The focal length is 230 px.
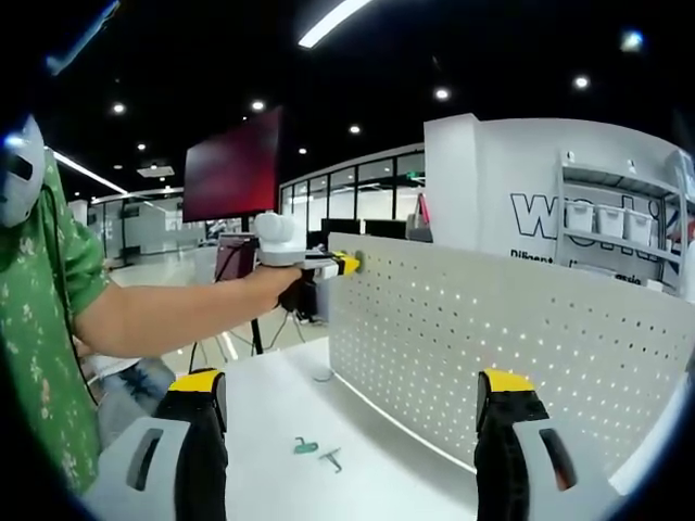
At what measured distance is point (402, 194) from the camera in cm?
385.1

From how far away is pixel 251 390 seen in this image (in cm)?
47.4

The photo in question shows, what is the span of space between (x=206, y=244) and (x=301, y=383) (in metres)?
4.268

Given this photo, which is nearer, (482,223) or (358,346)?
(358,346)

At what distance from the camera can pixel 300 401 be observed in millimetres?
462

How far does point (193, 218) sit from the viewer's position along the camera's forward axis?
77.8 centimetres

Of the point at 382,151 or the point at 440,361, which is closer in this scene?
the point at 440,361

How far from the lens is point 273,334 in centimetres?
232.9

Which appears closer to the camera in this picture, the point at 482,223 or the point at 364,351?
the point at 364,351

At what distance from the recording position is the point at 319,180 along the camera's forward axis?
536.8 centimetres

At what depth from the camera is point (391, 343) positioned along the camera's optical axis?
1.283 feet

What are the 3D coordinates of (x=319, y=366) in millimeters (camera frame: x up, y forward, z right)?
(-277, 606, -89)

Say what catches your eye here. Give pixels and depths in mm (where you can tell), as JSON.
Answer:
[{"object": "pegboard", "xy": [510, 347], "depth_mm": 221}, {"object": "white table", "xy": [272, 413], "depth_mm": 410}, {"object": "green patterned shirt", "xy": [38, 326]}]

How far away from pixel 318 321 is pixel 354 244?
2386 millimetres

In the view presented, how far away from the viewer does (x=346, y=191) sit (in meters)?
4.906

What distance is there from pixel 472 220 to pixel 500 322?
237.3 centimetres

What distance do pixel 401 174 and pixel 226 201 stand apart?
3702 millimetres

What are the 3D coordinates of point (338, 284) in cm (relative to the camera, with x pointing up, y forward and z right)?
(-3.6, 50.6, -2.9)
